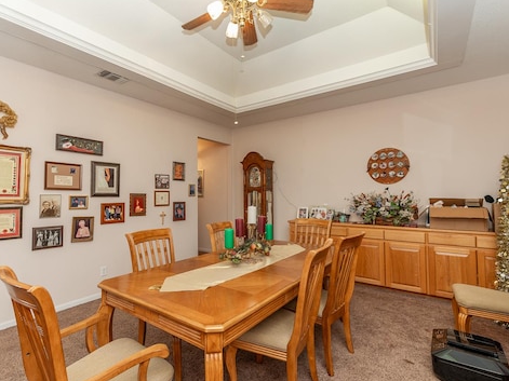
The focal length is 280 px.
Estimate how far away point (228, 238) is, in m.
2.215
